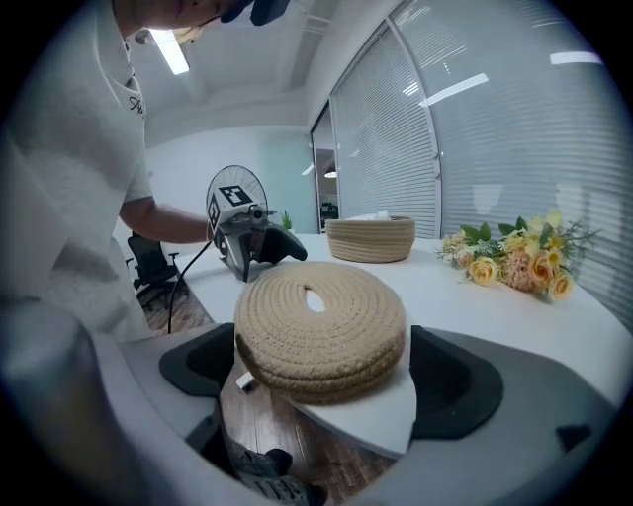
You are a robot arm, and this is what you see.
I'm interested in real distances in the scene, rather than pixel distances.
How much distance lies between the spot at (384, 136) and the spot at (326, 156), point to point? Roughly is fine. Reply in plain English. A string stretched from the spot at (384, 136) to the spot at (326, 156) would measure 1.66 m.
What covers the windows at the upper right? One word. Blinds
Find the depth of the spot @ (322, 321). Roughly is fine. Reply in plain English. The range from the camera to the spot @ (322, 321) is 0.09 m.
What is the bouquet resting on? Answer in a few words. the white table
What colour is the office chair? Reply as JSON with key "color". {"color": "black"}
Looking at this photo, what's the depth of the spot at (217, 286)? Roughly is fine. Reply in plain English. The spot at (217, 286) is at a depth of 0.24 m.
